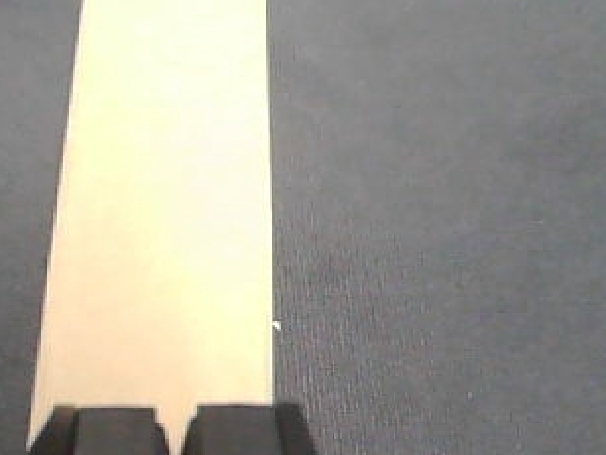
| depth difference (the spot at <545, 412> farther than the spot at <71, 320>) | 23.1 centimeters. |
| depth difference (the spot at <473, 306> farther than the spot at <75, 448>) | 31.6 centimeters. |
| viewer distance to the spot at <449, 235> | 43.3 centimeters. |
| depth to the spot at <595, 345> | 41.6 centimeters. |
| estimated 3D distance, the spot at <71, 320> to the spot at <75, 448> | 6.8 centimeters. |
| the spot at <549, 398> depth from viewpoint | 40.0 centimeters. |
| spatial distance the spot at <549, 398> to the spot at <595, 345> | 3.3 centimeters. |
